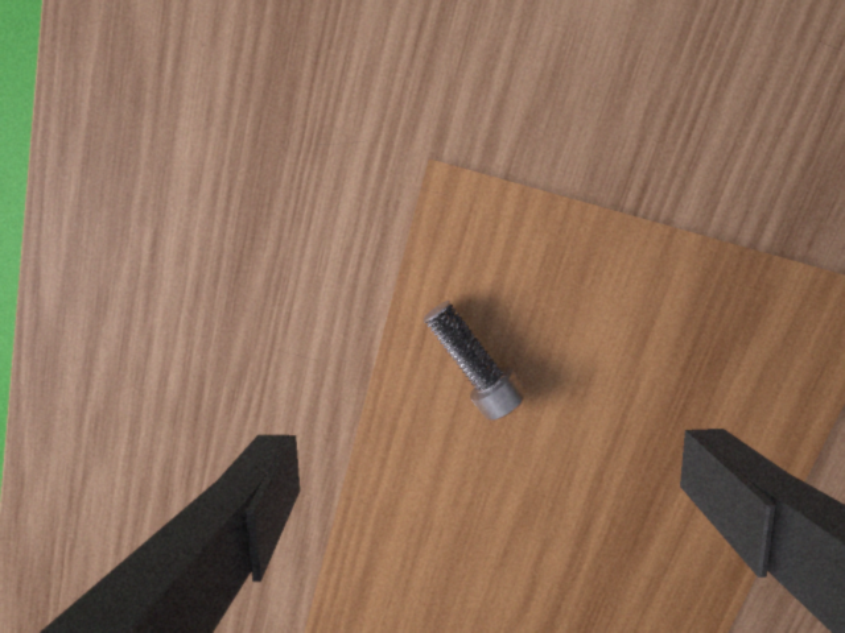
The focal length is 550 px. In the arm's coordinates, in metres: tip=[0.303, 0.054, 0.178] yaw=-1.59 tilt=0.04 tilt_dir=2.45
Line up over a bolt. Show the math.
Bolt: pixel (478, 365)
Spot straight below the gripper: (470, 343)
Gap right in the picture ≈ 0.003 m
Gap up in the picture ≈ -0.011 m
Picture right, in the arm's axes = (cos(yaw), sin(yaw)) = (cos(-1.59), sin(-1.59)) = (-0.019, -1.000)
Picture up, in the arm's axes = (-sin(yaw), cos(yaw)) = (1.000, -0.019)
Move = gap right · picture right + gap up · picture up = 0.003 · (-0.019, -1.000) + (-0.011) · (1.000, -0.019) = (-0.011, -0.003) m
New position = tip + move = (0.303, 0.054) + (-0.011, -0.003) = (0.292, 0.051) m
Length of the move = √((-0.011)² + (-0.003)²) = 0.011 m
Already lined up (within 0.02 m)? 0.011 < 0.02, so yes
